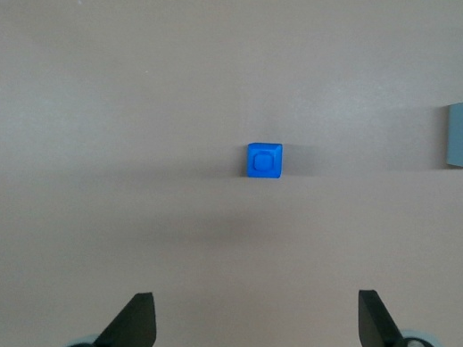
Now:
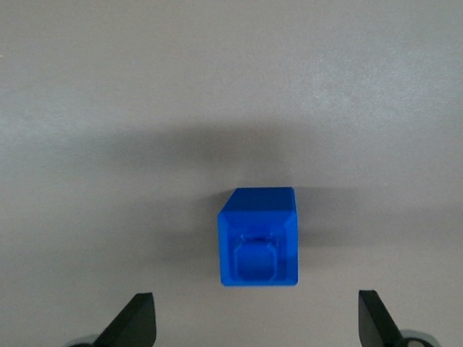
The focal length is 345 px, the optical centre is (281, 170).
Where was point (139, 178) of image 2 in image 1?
[207, 134]
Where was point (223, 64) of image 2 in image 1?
[253, 82]
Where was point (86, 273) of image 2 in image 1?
[174, 181]
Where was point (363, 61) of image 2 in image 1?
[319, 85]
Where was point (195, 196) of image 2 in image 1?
[234, 145]
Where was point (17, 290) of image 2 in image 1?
[137, 188]
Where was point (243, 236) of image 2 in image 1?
[258, 153]
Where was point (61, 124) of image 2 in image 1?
[172, 104]
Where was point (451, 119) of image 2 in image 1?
[360, 115]
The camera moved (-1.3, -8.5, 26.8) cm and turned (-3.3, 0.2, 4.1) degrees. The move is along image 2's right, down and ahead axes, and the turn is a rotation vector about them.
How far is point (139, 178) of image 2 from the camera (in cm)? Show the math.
Match in image 1: (207, 134)
Lens distortion: small
Corrected for the turn = (207, 134) rotated by (3.3, -0.2, -4.1) degrees = (202, 119)
Parallax in x = 202 - 139 = 63 px
Pixels from centre = 202 - 281 = -79 px
Depth = (focal length * move right - pixels from centre * move ahead) / parallax = (345 * (-1.3) - (-79) * 26.8) / 63 = (-448.5 - (-2117.2)) / 63 = 1668.7 / 63 = 26.5 cm
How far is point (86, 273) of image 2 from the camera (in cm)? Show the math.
Match in image 1: (174, 181)
Lens distortion: small
Corrected for the turn = (174, 181) rotated by (3.3, -0.2, -4.1) degrees = (173, 169)
Parallax in y = 169 - 273 = -104 px
Pixels from centre = 169 - 170 = -1 px
Depth = (focal length * move down - pixels from centre * move ahead) / parallax = (345 * (-8.5) - (-1) * 26.8) / (-104) = (-2932.5 - (-26.8)) / (-104) = -2905.7 / (-104) = 27.9 cm
